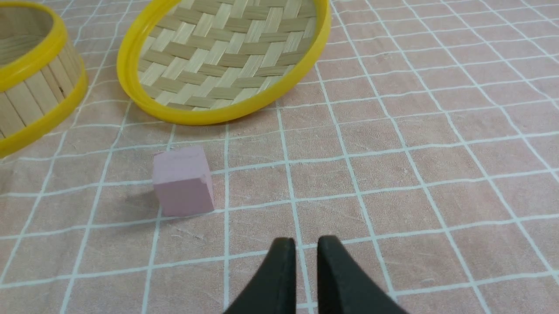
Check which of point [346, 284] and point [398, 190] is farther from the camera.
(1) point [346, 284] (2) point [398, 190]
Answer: (2)
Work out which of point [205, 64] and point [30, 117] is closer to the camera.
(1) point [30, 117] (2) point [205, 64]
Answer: (1)
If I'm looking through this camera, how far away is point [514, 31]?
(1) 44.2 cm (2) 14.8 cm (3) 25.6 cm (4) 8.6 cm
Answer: (1)
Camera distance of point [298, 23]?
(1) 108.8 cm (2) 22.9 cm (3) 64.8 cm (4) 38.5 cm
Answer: (4)
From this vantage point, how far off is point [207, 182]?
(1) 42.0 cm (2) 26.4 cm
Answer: (2)
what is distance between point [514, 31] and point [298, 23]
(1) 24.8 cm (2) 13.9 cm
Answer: (1)
